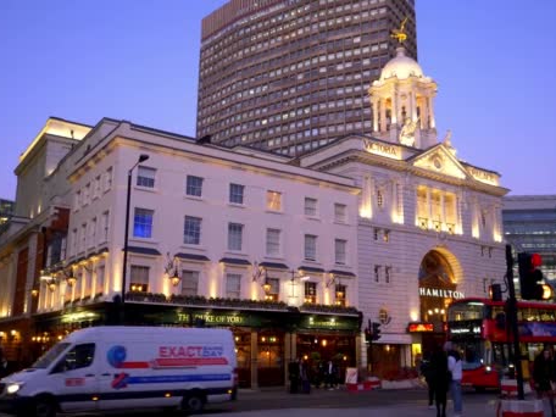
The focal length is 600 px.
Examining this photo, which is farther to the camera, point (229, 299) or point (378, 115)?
point (378, 115)

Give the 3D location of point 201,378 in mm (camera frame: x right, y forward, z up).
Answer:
(-2473, 19532, -5515)

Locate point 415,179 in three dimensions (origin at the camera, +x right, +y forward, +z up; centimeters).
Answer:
(1077, 4782, 225)

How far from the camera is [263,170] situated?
127 ft

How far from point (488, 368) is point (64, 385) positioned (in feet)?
68.5

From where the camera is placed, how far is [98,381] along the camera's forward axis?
702 inches

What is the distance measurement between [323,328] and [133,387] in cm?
2188

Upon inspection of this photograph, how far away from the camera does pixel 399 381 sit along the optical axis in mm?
34805

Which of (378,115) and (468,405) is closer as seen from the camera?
(468,405)

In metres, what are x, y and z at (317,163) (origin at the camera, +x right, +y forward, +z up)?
(3.11, 47.67, 3.50)

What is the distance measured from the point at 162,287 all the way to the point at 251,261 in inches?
239

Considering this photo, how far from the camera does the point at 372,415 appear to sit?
1707 centimetres

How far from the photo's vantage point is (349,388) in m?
32.5

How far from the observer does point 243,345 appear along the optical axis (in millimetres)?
35519

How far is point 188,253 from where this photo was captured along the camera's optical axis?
3446cm

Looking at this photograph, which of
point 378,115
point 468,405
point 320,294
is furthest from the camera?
point 378,115

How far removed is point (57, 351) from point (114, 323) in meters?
12.5

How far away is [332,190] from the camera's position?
42.1 metres

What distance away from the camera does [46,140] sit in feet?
184

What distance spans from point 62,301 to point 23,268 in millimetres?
14538

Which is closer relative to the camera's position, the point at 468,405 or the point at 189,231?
the point at 468,405

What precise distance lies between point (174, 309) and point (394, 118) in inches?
1210

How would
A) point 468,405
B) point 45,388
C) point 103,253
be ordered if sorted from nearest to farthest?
point 45,388 → point 468,405 → point 103,253
